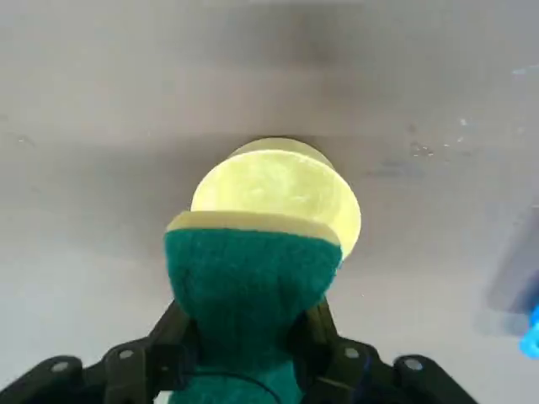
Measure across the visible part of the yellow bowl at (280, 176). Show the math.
Actual span ≈ 9.7 cm
Edges: (215, 166), (359, 211)
Span in the image = √((359 − 215)² + (211 − 166)²) = 151 px
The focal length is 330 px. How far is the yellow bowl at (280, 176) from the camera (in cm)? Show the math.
Distance = focal length × actual span ÷ span in the image = 330 × 9.7 ÷ 151 = 21.2 cm
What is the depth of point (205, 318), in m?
0.12
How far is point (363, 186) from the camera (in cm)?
25.6
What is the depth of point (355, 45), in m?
0.20
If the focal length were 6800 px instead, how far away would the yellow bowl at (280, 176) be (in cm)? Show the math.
Distance = focal length × actual span ÷ span in the image = 6800 × 9.7 ÷ 151 = 436.8 cm
